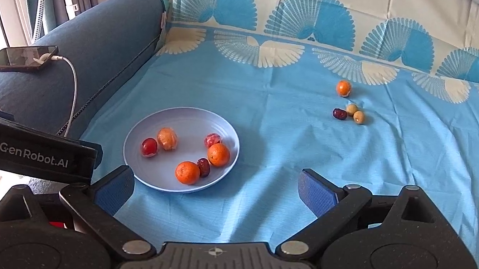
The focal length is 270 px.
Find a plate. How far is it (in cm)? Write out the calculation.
Pixel: (192, 124)
Opposite edges: (122, 150), (238, 150)
Apparent span = 238 − 122 = 116 px
Actual span ≈ 19.7 cm
Distance from the camera = focal length × actual span / apparent span = 270 × 19.7 / 116 = 45.9 cm
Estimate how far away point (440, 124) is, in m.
0.480
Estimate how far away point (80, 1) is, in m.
0.998
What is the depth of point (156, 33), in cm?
77.3
